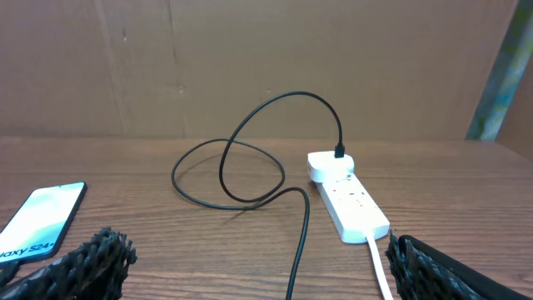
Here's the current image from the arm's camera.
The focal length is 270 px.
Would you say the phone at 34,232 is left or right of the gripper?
left
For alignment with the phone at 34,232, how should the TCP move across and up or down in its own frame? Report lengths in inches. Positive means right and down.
-11.5, 6.6
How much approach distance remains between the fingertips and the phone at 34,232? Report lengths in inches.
7.5
